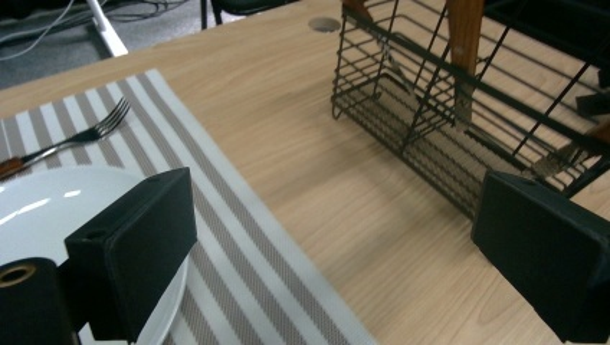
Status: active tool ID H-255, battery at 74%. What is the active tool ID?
It is H-255.
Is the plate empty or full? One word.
Empty
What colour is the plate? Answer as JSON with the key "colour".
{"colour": "white"}
Say whether point (157,20) is located less than 290 cm from the camera that shot this. Return a boolean.
true
I need the actual distance from the plate at pixel (43,214) to point (432,236), not the on-screen one. Round it.
32 cm
At what distance from the camera does point (230,296) appear? Round it.
22 cm
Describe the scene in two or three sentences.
A light wood table holds a striped placemat with a white plate and a fork on it. A dark wire basket with wooden parts stands further back on the table. Black gripper fingers are visible at the left and right of the view.
